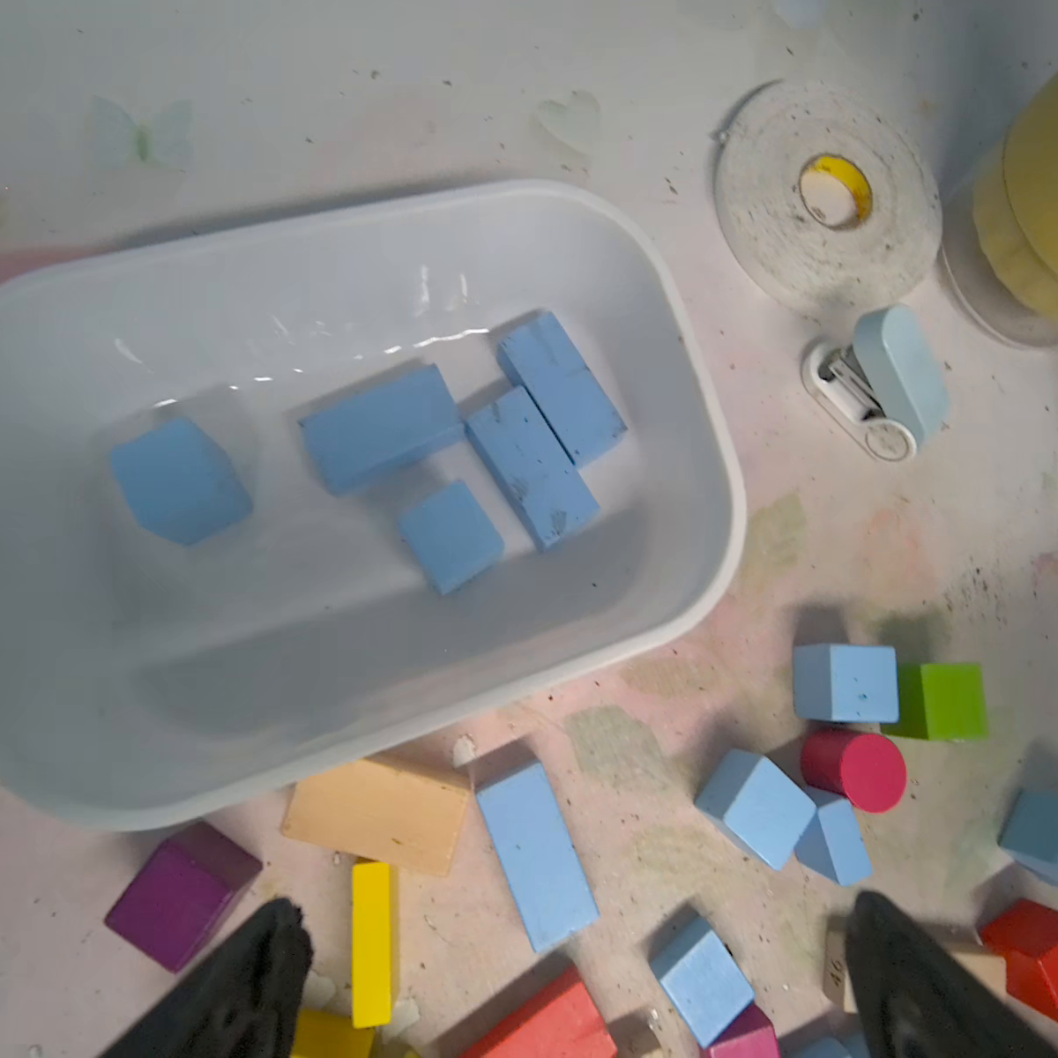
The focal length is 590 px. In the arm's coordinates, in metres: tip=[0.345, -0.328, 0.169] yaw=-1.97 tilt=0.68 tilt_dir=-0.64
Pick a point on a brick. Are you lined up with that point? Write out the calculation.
Brick: at (841, 677)
Going straight down, the gripper lands at: (506, 775)
Error right in the image: about 0.137 m
Error up in the image: about 0.034 m
Image right, in the arm's axes = (cos(yaw), sin(yaw)) = (cos(-1.97), sin(-1.97)) = (-0.389, -0.921)
Image up, in the arm's axes = (-sin(yaw), cos(yaw)) = (0.921, -0.389)
Move = error right * image right + error up * image up = 0.137 * (-0.389, -0.921) + 0.034 * (0.921, -0.389) = (-0.022, -0.139) m
New position = tip + move = (0.345, -0.328) + (-0.022, -0.139) = (0.323, -0.467) m
Length of the move = sqrt((-0.022)^2 + (-0.139)^2) = 0.141 m
Lined up (within 0.02 m)? 0.141 >= 0.02, so no
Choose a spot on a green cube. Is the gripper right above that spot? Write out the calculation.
Green cube: at (941, 692)
Going straight down, the gripper lands at: (506, 775)
Error right in the image: about 0.182 m
Error up in the image: about 0.028 m
Image right, in the arm's axes = (cos(yaw), sin(yaw)) = (cos(-1.97), sin(-1.97)) = (-0.389, -0.921)
Image up, in the arm's axes = (-sin(yaw), cos(yaw)) = (0.921, -0.389)
Move = error right * image right + error up * image up = 0.182 * (-0.389, -0.921) + 0.028 * (0.921, -0.389) = (-0.045, -0.179) m
New position = tip + move = (0.345, -0.328) + (-0.045, -0.179) = (0.300, -0.507) m
Length of the move = sqrt((-0.045)^2 + (-0.179)^2) = 0.185 m
Lined up (within 0.02 m)? 0.185 >= 0.02, so no
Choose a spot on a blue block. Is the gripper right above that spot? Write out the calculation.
Blue block: at (182, 490)
Going straight down, the gripper lands at: (506, 775)
Error right in the image: about -0.117 m
Error up in the image: about 0.096 m
Image right, in the arm's axes = (cos(yaw), sin(yaw)) = (cos(-1.97), sin(-1.97)) = (-0.389, -0.921)
Image up, in the arm's axes = (-sin(yaw), cos(yaw)) = (0.921, -0.389)
Move = error right * image right + error up * image up = -0.117 * (-0.389, -0.921) + 0.096 * (0.921, -0.389) = (0.134, 0.070) m
New position = tip + move = (0.345, -0.328) + (0.134, 0.070) = (0.479, -0.258) m
Length of the move = sqrt(0.134^2 + 0.070^2) = 0.151 m
Lined up (within 0.02 m)? 0.151 >= 0.02, so no
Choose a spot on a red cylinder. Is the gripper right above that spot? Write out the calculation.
Red cylinder: at (853, 762)
Going straight down, the gripper lands at: (506, 775)
Error right in the image: about 0.139 m
Error up in the image: about 0.003 m
Image right, in the arm's axes = (cos(yaw), sin(yaw)) = (cos(-1.97), sin(-1.97)) = (-0.389, -0.921)
Image up, in the arm's axes = (-sin(yaw), cos(yaw)) = (0.921, -0.389)
Move = error right * image right + error up * image up = 0.139 * (-0.389, -0.921) + 0.003 * (0.921, -0.389) = (-0.051, -0.129) m
New position = tip + move = (0.345, -0.328) + (-0.051, -0.129) = (0.294, -0.457) m
Length of the move = sqrt((-0.051)^2 + (-0.129)^2) = 0.139 m
Lined up (within 0.02 m)? 0.139 >= 0.02, so no
